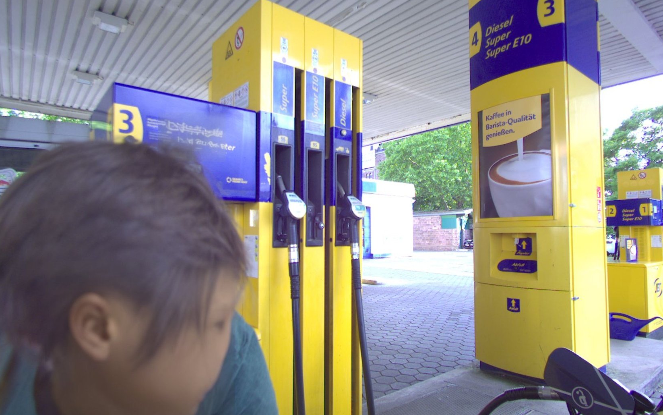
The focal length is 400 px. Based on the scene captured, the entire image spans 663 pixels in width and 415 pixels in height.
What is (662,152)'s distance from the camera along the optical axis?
858 inches

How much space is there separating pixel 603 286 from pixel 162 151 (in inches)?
238

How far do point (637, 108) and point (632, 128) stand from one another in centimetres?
272

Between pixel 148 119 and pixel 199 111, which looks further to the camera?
pixel 199 111

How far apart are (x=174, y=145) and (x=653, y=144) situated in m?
28.5

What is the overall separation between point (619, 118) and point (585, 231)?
2534cm

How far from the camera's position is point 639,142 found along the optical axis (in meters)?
25.9

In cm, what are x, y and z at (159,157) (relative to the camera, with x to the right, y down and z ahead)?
(-52, -14, 121)

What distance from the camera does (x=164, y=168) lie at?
121cm

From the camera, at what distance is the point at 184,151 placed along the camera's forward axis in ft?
4.12

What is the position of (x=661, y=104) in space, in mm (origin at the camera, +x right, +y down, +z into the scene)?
(18158, -5483, 22210)

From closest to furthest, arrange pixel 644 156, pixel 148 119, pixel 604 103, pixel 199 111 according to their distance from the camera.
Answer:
pixel 148 119, pixel 199 111, pixel 604 103, pixel 644 156

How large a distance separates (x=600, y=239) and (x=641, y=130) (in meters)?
25.5

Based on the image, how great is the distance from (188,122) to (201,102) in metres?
0.08

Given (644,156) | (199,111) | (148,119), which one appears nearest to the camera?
(148,119)

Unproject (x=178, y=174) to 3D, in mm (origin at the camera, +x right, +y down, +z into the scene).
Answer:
(-476, -96, 1229)

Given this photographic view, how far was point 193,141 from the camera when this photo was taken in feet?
4.18

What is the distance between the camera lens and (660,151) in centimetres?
2187

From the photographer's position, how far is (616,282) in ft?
17.3

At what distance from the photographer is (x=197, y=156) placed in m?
1.26

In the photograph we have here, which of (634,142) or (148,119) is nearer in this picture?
(148,119)

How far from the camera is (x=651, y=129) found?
80.2ft

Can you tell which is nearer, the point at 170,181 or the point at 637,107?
the point at 170,181
